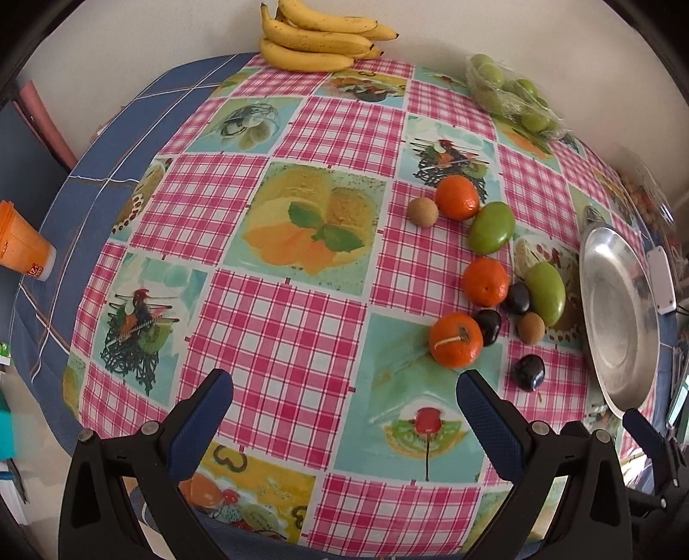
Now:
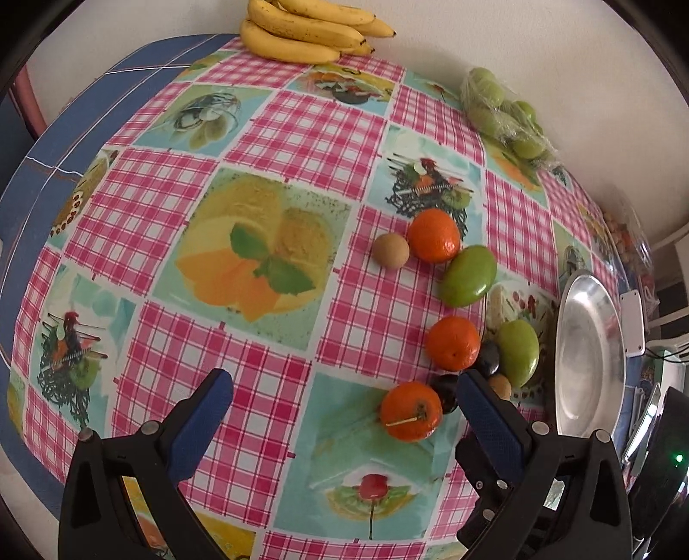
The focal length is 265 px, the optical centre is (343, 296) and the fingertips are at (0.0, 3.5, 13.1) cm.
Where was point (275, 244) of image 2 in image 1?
[327, 215]
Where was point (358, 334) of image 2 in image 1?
[403, 280]
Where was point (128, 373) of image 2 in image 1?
[200, 331]
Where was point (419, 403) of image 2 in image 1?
[461, 326]
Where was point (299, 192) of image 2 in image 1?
[341, 174]
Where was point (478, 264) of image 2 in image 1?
[497, 215]
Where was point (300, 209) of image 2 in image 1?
[344, 187]
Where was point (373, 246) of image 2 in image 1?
[408, 211]
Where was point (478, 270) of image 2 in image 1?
[498, 220]
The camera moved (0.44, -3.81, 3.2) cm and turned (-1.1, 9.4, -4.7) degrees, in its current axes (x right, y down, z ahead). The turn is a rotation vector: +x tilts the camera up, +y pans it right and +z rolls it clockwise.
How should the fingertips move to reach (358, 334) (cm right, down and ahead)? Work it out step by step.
Match in image 1: (403, 280)
Lens distortion: small
Corrected for the turn = (403, 280) rotated by (1.1, -9.4, 4.7) degrees = (360, 278)
Shift in y = 278 - 334 = -56 px
Pixels from centre = 278 - 296 = -18 px
Depth = (focal length * move down - pixels from centre * move ahead) / shift = (265 * (-3.81) - (-18) * 3.2) / (-56) = (-1009.65 - (-57.6)) / (-56) = -952.05 / (-56) = 17.0 cm
Right of the camera = (x - centre x) * depth / focal length = (358 - 343) * 17.0 / 265 = 1.0 cm
Down from the camera = (y - centre y) * depth / focal length = (334 - 296) * 17.0 / 265 = 2.4 cm
From the fingertips = (right, down, depth) - fingertips = (1.0, 2.4, 17.0) - (0.0, 3.5, 13.1) = (1.0, -1.1, 3.9) cm
Between the fingers? no
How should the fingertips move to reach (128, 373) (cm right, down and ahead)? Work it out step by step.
Match in image 1: (200, 331)
Lens distortion: too large to triangulate
Depth ~ 12.6 cm
Right of the camera ~ -14.2 cm
Down from the camera ~ 5.1 cm
From the fingertips = (right, down, depth) - fingertips = (-14.2, 5.1, 12.6) - (0.0, 3.5, 13.1) = (-14.2, 1.6, -0.5) cm
Between the fingers? no
